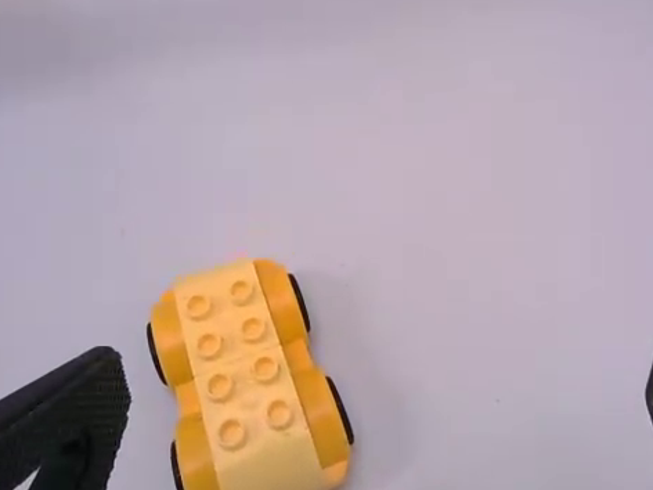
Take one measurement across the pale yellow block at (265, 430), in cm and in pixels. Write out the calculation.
Actual span: about 3.2 cm
Edges: (209, 446), (305, 419)
Apparent span = sqrt((305 - 209)^2 + (446 - 419)^2) = 100 px
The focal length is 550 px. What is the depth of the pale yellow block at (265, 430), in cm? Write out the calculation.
Depth = focal length * actual span / apparent span = 550 * 3.2 / 100 = 17.6 cm
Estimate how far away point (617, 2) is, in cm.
41.5
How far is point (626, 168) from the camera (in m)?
0.312
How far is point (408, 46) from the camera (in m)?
0.366
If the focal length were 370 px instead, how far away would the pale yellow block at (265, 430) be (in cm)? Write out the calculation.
Depth = focal length * actual span / apparent span = 370 * 3.2 / 100 = 11.8 cm
